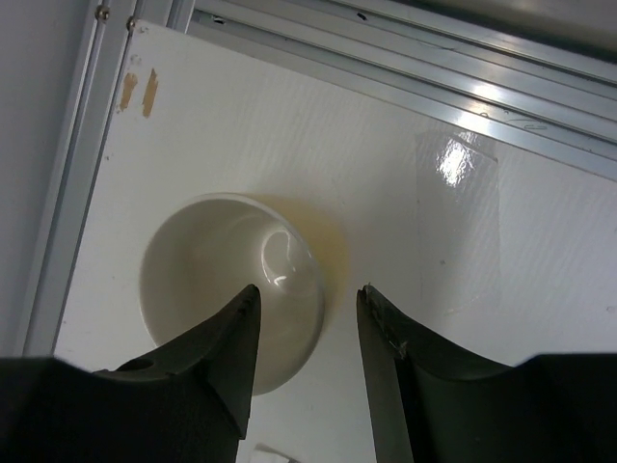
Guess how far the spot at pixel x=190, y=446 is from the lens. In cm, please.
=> Around 6cm
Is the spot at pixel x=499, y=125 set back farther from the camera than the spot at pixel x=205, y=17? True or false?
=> False
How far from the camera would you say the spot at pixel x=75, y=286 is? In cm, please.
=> Around 29cm
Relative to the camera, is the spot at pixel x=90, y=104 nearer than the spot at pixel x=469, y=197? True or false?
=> False
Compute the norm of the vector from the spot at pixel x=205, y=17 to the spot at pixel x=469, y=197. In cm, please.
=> Around 21cm
